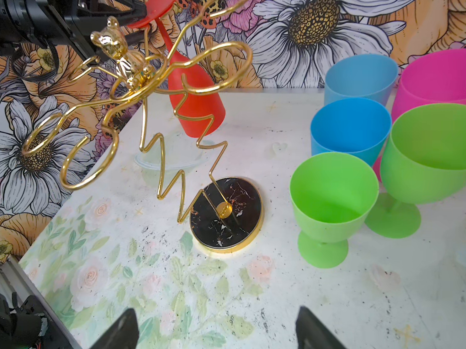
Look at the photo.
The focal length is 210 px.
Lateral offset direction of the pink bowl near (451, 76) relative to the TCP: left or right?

right

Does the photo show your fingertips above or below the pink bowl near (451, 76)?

below

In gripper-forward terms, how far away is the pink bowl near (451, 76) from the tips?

233 mm

